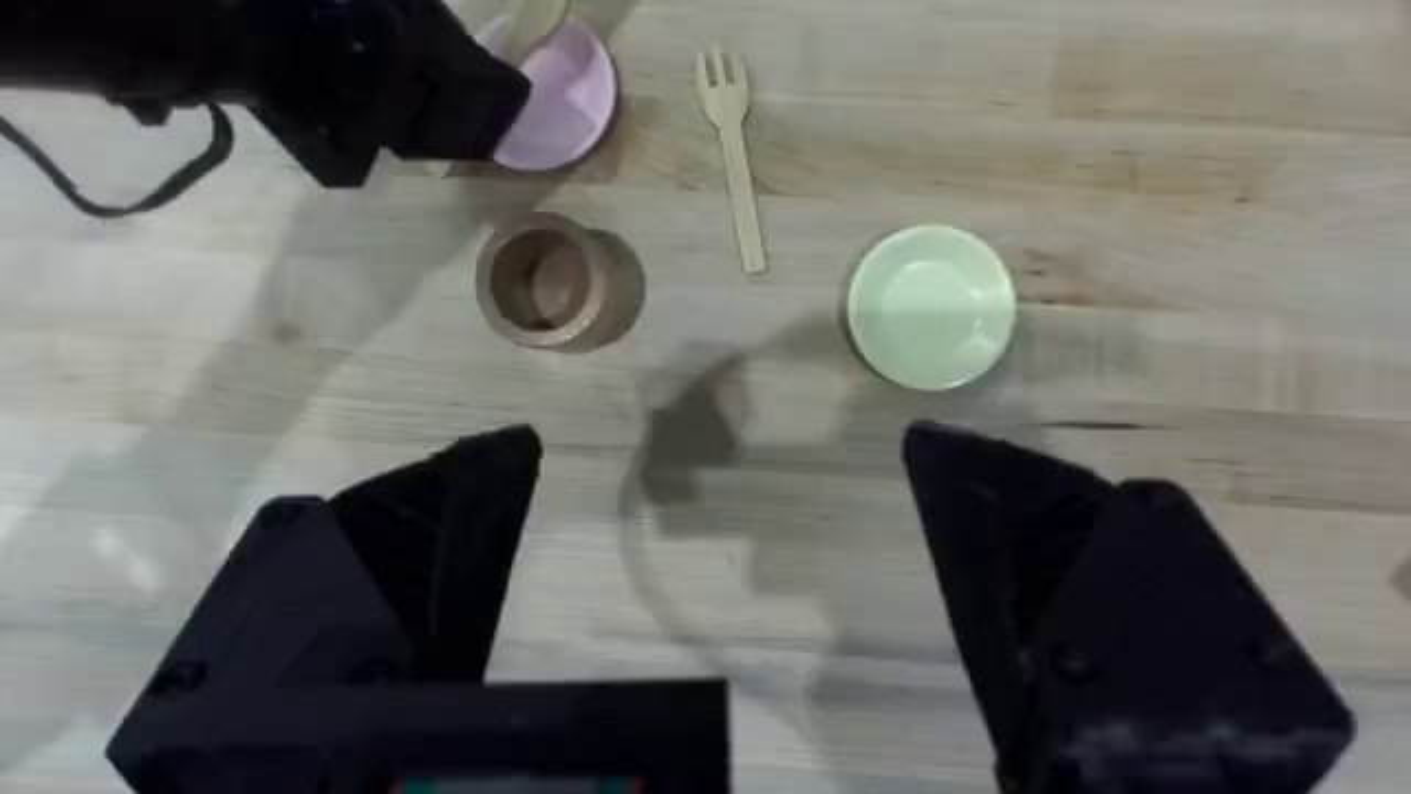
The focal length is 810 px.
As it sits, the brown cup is 59 mm tall.
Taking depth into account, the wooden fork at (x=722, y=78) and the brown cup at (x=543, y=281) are 133 mm apart.
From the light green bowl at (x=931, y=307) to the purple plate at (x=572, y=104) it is 203 mm.
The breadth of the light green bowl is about 79 mm.
